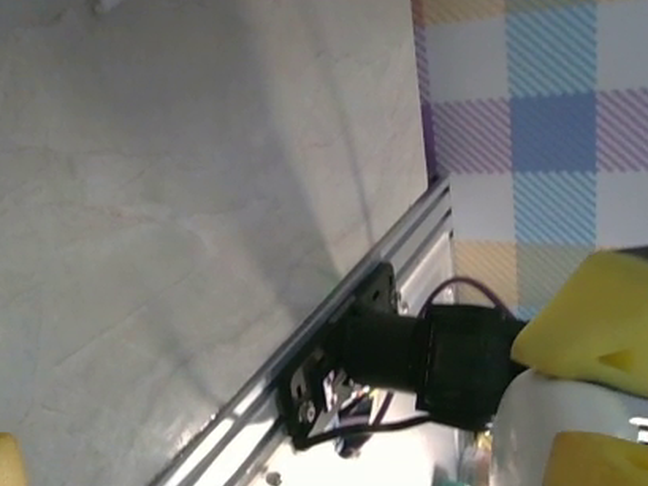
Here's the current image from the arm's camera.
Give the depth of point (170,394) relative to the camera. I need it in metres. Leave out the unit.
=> 0.336
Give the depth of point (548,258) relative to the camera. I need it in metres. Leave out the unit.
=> 0.757
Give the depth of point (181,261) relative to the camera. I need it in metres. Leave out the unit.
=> 0.338
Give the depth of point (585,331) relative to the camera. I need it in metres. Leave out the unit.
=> 0.126
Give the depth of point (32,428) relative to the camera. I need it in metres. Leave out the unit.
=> 0.258
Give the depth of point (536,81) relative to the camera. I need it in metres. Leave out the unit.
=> 0.682
